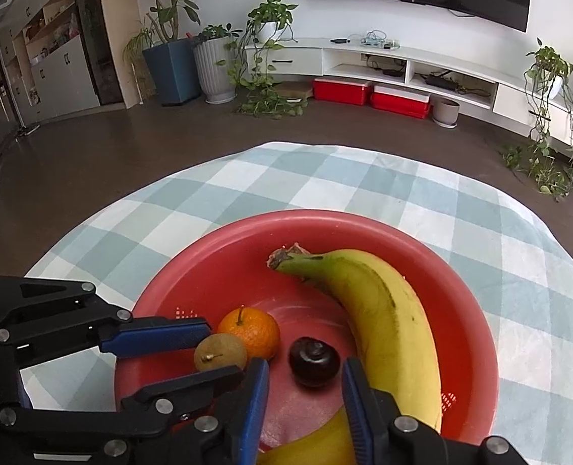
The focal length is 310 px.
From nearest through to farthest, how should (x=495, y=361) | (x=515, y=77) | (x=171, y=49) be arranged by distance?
(x=495, y=361) < (x=515, y=77) < (x=171, y=49)

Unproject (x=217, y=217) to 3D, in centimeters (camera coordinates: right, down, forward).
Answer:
(-6.7, -1.5, 29.8)

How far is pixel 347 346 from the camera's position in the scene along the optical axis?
0.610 feet

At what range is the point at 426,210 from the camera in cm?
29.0

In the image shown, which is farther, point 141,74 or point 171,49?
point 141,74

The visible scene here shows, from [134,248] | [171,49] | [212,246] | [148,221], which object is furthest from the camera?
[171,49]

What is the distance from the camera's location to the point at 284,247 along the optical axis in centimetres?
20.1

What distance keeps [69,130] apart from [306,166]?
3415mm

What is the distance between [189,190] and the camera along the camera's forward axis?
1.112ft

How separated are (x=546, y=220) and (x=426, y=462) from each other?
4.772 ft

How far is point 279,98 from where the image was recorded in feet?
6.03

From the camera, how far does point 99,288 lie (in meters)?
0.24

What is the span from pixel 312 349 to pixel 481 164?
1.55 m

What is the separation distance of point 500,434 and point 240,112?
2.04 m

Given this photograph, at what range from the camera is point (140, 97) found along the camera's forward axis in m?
2.58

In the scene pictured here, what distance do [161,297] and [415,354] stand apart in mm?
137

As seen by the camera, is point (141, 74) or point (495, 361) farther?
point (141, 74)

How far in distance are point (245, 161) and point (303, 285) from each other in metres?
0.22

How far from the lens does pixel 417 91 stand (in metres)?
1.63

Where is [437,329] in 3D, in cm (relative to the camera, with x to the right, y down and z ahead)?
(8.4, 5.2, 15.1)

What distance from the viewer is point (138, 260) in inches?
10.31

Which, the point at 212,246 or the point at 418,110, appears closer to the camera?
the point at 212,246

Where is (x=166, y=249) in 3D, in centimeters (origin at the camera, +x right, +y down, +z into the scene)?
(-11.0, 1.2, 27.0)
